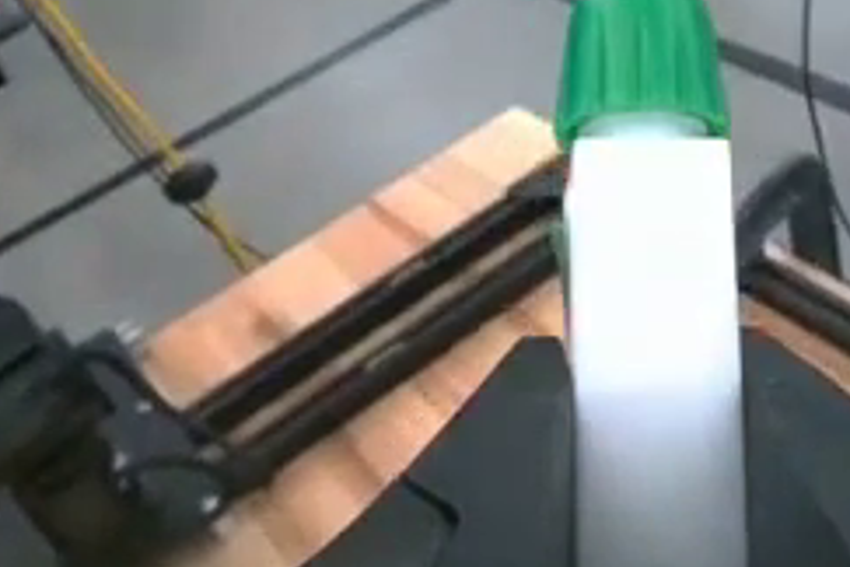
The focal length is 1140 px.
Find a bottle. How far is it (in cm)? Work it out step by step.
Position in the image: (648, 250)
Opposite edges: (576, 395), (741, 395)
Apparent size = 741 - 576 = 165 px
True size ≈ 1.3 cm
Depth = focal length · true size / apparent size = 1140 · 1.3 / 165 = 9.0 cm
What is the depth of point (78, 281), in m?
2.455
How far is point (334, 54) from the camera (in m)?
3.008
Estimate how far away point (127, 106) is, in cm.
126.6
